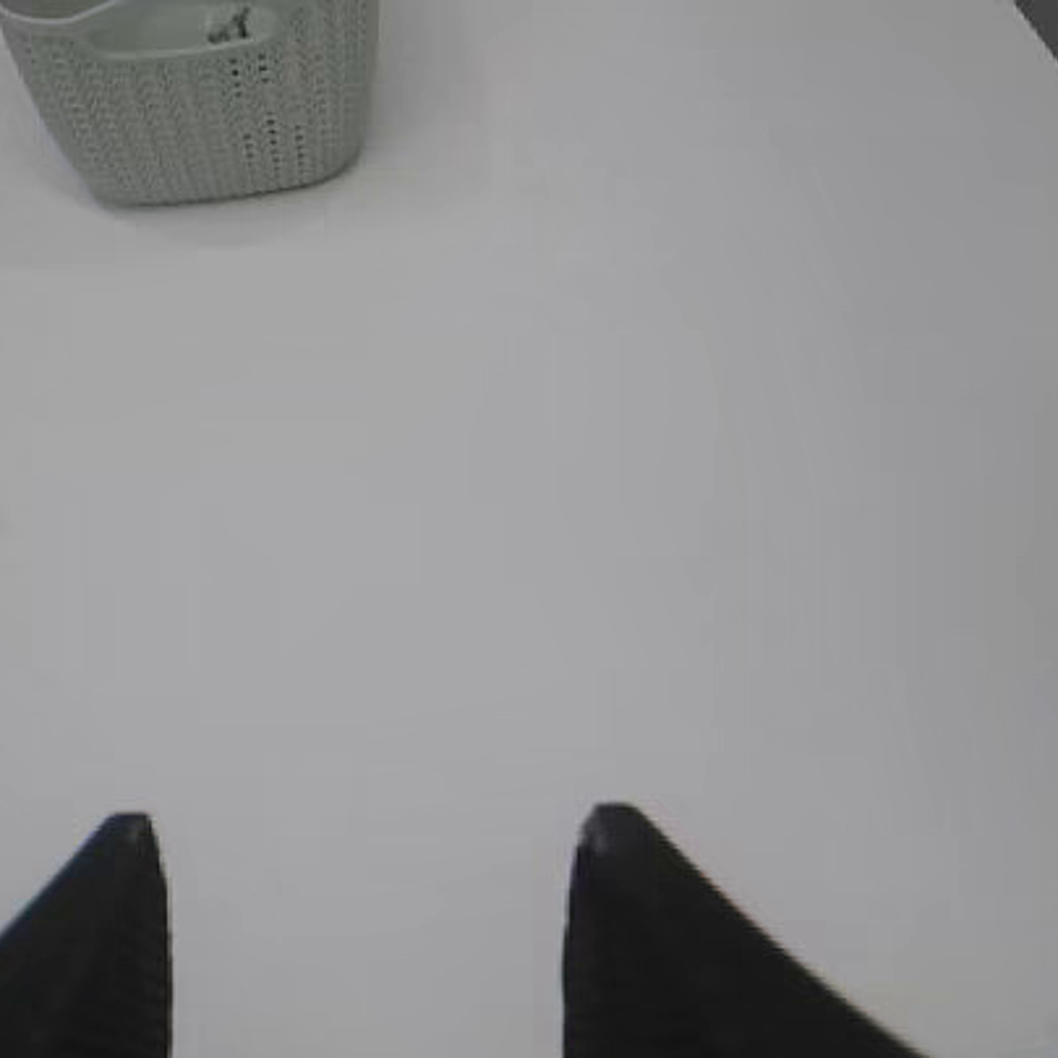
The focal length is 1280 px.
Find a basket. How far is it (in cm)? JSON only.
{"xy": [176, 103], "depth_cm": 50.0}
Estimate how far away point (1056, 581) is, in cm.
39.5
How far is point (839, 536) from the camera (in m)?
0.413
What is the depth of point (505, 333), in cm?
48.5
